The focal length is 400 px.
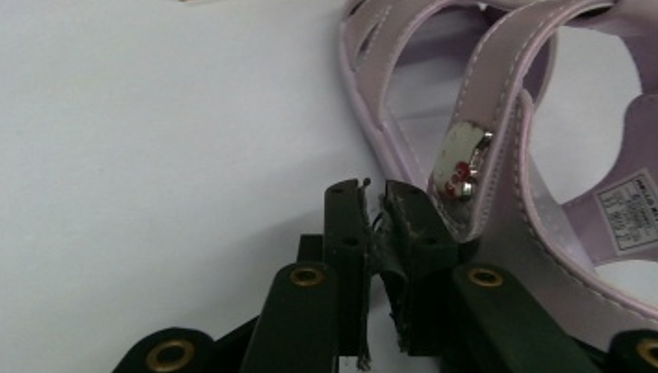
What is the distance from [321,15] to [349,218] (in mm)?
129

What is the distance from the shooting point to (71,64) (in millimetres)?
159

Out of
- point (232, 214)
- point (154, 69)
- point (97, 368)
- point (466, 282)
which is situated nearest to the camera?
point (466, 282)

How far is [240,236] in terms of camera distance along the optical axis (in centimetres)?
13.0

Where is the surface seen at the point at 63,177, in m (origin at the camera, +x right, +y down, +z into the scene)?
(-0.088, -0.003, 0.135)

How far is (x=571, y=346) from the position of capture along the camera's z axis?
0.183 feet

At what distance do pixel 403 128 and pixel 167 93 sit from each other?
91 mm

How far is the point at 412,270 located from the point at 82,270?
10.0 centimetres

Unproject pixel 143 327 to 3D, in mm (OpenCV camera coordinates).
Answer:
(-53, 40, 114)

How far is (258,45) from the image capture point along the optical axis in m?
0.173

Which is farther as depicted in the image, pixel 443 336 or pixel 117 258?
pixel 117 258

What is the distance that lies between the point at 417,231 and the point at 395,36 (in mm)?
76

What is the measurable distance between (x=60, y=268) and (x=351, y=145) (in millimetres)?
102

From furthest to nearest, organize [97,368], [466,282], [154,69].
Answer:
[154,69]
[97,368]
[466,282]

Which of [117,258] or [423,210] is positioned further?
[117,258]

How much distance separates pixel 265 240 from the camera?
0.427 ft

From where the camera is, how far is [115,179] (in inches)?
5.36

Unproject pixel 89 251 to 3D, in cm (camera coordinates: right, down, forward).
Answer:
(-7.3, 2.0, 12.3)

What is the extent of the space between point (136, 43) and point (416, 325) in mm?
156

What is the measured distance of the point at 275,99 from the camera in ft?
0.521

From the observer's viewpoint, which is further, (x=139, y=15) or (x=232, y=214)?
(x=139, y=15)

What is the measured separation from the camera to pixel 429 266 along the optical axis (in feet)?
0.254

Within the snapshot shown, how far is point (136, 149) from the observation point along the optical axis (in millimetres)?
142
